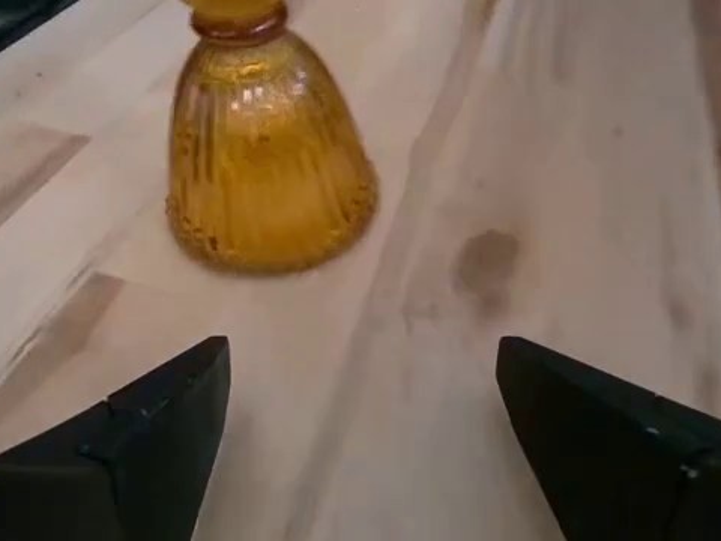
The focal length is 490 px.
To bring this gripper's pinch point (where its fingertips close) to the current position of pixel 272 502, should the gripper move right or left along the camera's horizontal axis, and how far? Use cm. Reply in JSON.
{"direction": "left", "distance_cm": 2.2}

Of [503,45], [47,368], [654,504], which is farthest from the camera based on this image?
[503,45]

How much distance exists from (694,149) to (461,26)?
123 millimetres

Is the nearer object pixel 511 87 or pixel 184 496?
pixel 184 496

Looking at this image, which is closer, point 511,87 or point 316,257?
point 316,257

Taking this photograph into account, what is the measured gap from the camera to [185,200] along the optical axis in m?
0.14

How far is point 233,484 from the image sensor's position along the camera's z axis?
10.8 cm

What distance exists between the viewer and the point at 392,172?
175mm

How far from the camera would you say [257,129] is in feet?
0.42

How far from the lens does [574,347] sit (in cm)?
13.1

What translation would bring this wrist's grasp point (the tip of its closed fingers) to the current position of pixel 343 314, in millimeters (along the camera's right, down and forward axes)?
(-8, -6, 27)

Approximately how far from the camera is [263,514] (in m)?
0.10

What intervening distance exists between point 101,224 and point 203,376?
0.330 ft

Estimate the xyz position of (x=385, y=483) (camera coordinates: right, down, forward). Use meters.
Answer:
(0.005, 0.047, 0.109)

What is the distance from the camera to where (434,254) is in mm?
151

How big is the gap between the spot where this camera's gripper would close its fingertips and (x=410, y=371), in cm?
2.0

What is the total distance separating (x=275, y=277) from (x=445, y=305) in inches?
1.97

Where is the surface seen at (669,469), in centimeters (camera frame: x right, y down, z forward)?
(3.9, 2.5, 6.4)

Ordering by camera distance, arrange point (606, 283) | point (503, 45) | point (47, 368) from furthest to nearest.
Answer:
1. point (503, 45)
2. point (606, 283)
3. point (47, 368)

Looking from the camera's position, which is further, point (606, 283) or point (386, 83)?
point (386, 83)

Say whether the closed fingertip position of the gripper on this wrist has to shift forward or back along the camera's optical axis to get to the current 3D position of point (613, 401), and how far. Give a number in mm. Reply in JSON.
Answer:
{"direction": "back", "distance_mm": 34}

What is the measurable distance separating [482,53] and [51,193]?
0.633ft

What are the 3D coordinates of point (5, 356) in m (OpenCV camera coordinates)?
(-0.098, 0.024, 0.126)

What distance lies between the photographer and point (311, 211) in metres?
0.14

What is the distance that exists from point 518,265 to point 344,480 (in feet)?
0.26

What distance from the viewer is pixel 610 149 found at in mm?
183

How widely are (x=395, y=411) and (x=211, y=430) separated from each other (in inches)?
1.86
